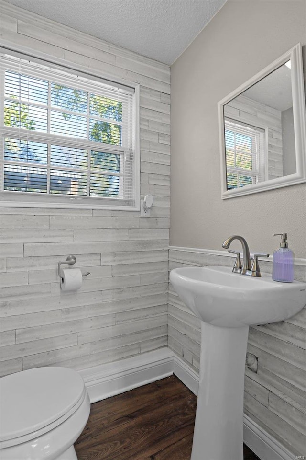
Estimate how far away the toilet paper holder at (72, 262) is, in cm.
160.6
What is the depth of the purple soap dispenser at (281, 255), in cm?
104.6
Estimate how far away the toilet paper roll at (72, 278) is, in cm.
153.0
